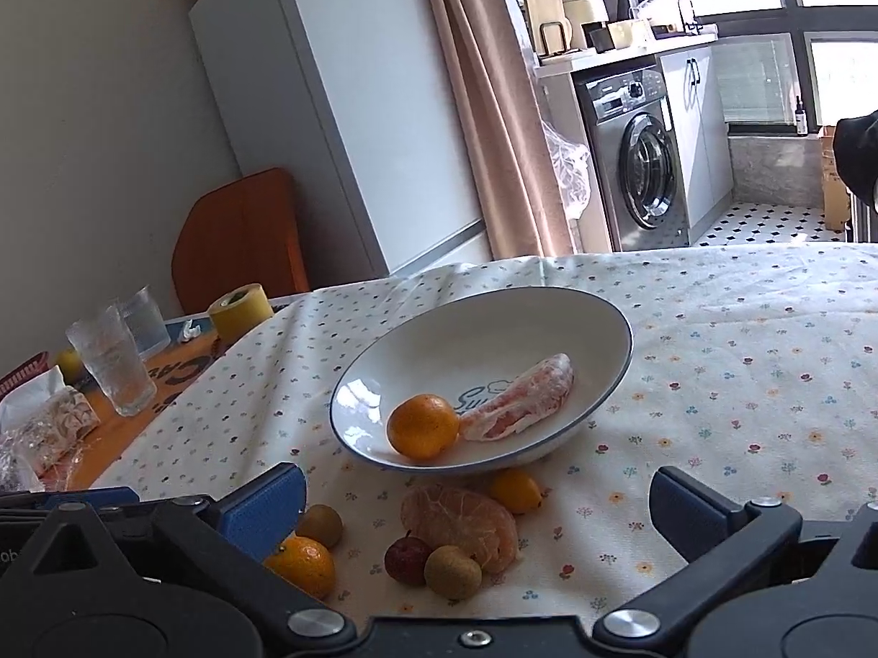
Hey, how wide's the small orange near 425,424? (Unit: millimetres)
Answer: 43 mm.
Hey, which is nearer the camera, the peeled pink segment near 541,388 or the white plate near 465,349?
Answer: The peeled pink segment.
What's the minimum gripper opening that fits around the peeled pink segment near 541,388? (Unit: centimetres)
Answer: 2.9 cm.
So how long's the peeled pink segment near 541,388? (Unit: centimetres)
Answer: 8.2 cm.
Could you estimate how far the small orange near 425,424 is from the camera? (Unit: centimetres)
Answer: 31.3 cm.
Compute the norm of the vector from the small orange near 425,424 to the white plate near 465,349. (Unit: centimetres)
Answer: 12.2 cm.
